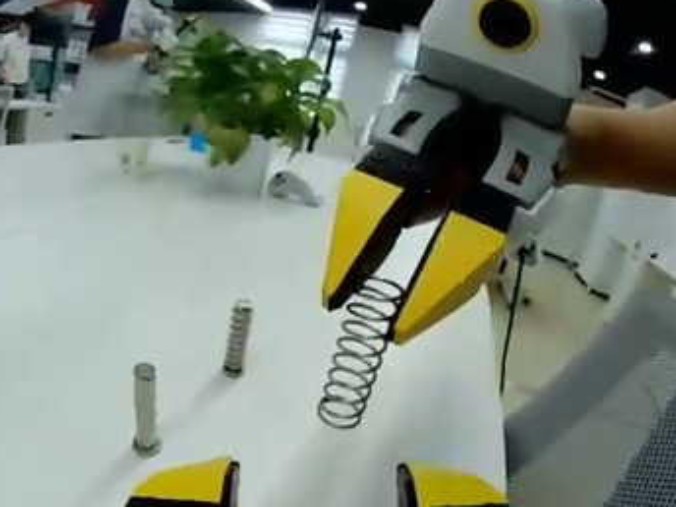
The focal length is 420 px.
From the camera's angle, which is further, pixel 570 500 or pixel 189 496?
pixel 570 500

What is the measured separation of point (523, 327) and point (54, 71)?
455.5 cm

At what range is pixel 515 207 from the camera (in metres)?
0.142

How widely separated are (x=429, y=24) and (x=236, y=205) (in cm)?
62.1

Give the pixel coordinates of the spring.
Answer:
(356, 358)

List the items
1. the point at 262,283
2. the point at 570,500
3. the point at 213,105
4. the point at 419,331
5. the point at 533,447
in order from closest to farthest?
1. the point at 419,331
2. the point at 570,500
3. the point at 533,447
4. the point at 262,283
5. the point at 213,105

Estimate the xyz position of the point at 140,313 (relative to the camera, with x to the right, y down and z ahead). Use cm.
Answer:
(-17.1, 5.1, 33.0)

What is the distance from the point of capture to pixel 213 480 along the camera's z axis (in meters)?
0.086

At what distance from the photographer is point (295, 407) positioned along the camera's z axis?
27.2 centimetres

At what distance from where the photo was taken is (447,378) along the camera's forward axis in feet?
1.174

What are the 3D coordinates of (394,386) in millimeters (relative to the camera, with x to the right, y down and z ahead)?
(46, 108, 326)

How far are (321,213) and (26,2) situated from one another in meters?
5.308

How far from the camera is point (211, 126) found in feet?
2.456

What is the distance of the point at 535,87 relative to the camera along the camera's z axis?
0.522ft

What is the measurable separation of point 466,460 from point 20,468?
0.281 m

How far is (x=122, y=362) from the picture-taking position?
0.262 metres

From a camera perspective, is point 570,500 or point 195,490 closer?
point 195,490

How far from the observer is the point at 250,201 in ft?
2.655
